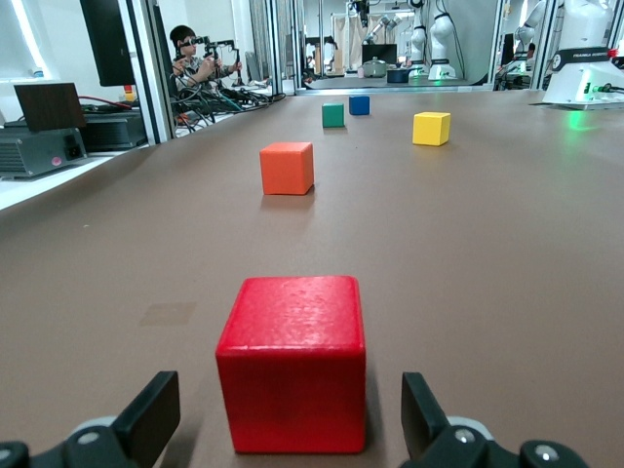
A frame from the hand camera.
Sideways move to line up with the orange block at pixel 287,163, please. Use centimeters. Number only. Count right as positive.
-2.0
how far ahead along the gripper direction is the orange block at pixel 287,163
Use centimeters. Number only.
25.1
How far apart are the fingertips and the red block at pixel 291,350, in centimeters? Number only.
5.1
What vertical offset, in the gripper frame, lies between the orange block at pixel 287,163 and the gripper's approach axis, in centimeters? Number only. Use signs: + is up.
+12.1
